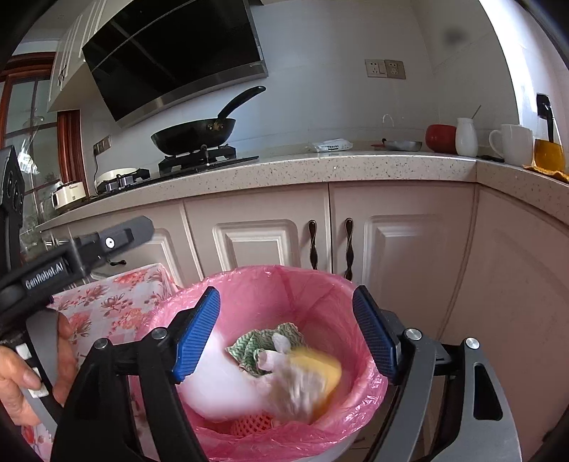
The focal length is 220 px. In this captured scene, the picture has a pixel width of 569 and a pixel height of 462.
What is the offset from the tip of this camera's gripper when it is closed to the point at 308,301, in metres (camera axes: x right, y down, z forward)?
(0.028, 0.051, 0.152)

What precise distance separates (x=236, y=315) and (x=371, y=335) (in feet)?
0.81

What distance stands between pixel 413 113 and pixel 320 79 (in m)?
0.42

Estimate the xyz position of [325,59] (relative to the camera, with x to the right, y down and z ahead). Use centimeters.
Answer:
(16.6, -74.0, 69.5)

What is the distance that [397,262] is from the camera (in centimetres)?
38.6

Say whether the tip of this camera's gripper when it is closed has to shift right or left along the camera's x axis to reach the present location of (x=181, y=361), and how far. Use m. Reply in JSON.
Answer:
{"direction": "left", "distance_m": 0.042}

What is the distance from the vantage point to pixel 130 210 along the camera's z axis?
45.7 centimetres

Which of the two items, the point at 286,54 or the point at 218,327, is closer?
the point at 218,327

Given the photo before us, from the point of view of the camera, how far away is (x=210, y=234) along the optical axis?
43.9 cm

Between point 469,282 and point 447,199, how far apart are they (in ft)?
0.62

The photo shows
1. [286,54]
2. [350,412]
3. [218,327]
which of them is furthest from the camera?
[286,54]

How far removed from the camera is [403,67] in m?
0.63

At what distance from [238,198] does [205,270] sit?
0.20 metres

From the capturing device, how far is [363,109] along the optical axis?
0.76 metres

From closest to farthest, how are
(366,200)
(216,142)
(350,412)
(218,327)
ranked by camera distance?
(350,412)
(218,327)
(366,200)
(216,142)

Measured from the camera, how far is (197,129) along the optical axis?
55.8 cm

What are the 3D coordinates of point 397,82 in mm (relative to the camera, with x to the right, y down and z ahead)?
(470, -642, 672)

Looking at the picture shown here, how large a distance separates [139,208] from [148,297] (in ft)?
0.73

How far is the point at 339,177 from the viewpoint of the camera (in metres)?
0.32

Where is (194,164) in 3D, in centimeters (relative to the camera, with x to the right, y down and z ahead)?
(-28.4, -22.0, 61.3)

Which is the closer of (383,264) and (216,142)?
(383,264)

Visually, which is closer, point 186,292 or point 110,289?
point 186,292

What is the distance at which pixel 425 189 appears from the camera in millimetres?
314

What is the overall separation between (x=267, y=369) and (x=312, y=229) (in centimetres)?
24.5

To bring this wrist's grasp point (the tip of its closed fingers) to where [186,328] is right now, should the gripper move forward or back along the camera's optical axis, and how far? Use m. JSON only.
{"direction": "back", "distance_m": 0.045}

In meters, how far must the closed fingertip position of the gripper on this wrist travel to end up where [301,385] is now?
0.15

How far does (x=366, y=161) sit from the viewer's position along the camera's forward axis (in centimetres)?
30.3
